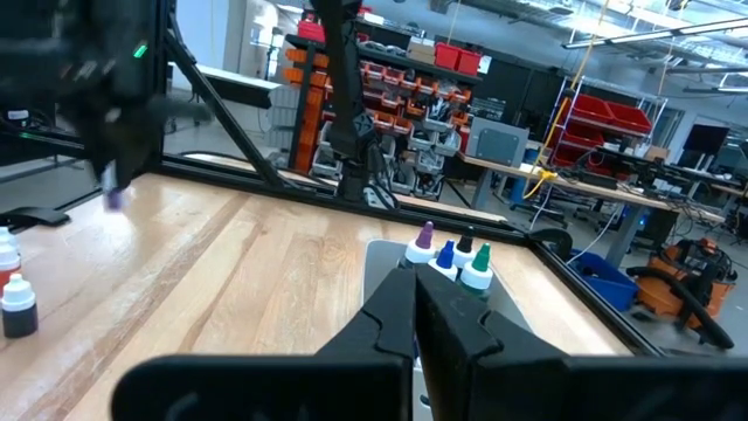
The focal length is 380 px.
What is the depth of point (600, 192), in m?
2.372
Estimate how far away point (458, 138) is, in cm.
226.1
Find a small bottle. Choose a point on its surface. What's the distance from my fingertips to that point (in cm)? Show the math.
Where the fingertips would meet: at (412, 277), depth: about 10.9 cm
Small bottle: at (19, 297), depth: about 27.2 cm
Forward = object depth - fingertip depth = 27.2 - 10.9 = 16.3 cm
Right of the fingertips: about -27.1 cm
Down from the fingertips: about 4.3 cm
Straight-line distance = sqrt(forward^2 + right^2 + down^2) = sqrt(16.3^2 + (-27.1)^2 + 4.3^2) = 31.9 cm
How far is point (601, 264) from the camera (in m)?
2.628
